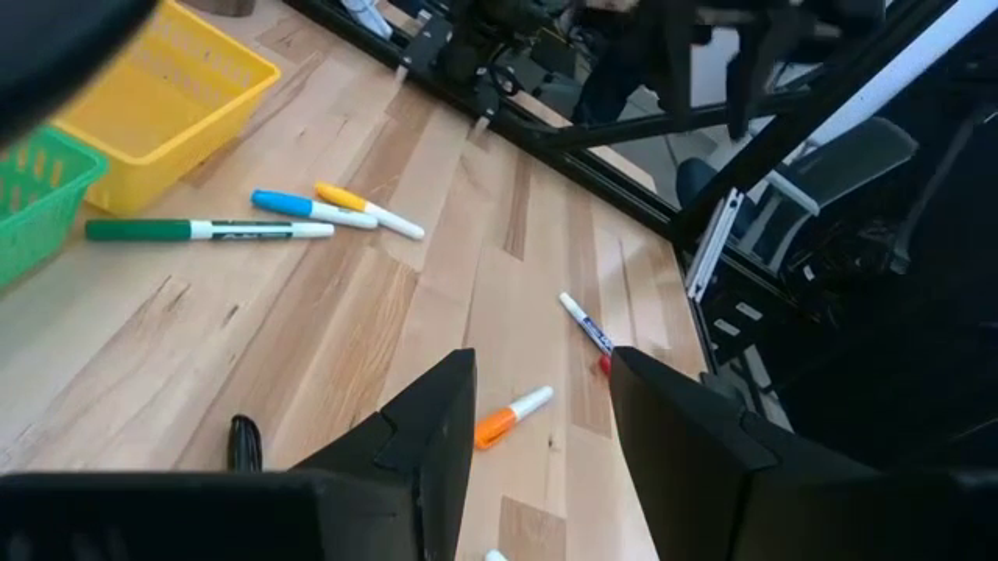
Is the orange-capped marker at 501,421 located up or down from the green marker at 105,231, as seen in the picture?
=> down
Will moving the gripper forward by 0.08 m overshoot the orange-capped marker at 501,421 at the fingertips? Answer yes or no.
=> no
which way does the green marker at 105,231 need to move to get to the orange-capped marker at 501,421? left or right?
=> right
